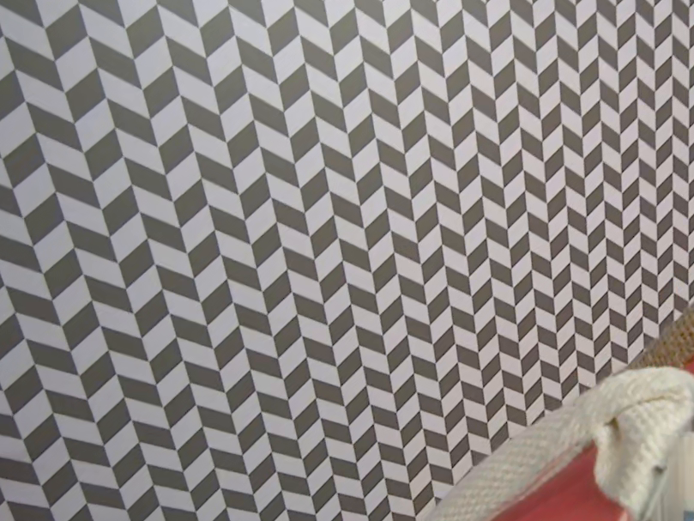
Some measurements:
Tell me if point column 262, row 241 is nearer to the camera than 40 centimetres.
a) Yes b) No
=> b)
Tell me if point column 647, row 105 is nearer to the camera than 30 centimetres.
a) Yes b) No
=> b)
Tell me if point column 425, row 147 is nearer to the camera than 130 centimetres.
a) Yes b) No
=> a)
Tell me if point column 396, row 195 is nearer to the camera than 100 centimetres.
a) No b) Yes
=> b)
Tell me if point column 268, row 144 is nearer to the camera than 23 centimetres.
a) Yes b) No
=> b)
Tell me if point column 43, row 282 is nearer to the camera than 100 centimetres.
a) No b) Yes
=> b)
